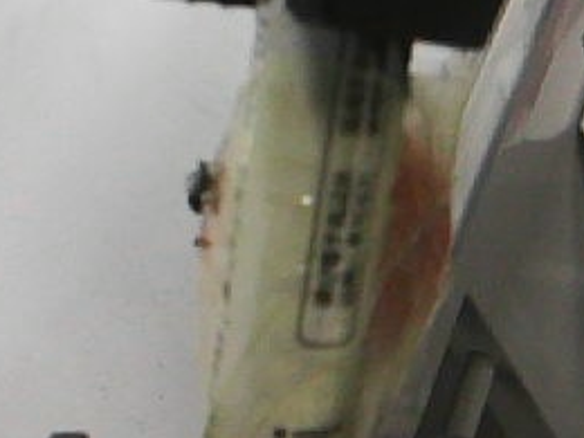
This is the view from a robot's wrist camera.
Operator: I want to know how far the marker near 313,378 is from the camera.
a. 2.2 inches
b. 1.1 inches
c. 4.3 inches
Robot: c
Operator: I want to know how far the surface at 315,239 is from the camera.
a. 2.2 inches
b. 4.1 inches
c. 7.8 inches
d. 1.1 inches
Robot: b
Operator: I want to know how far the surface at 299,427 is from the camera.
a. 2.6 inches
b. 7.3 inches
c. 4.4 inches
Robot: c
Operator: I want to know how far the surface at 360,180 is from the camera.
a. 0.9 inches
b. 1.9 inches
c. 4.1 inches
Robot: c
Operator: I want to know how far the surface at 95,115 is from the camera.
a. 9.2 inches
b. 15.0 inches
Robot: a
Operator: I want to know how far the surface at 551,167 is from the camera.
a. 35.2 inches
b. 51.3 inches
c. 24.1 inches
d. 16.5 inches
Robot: d
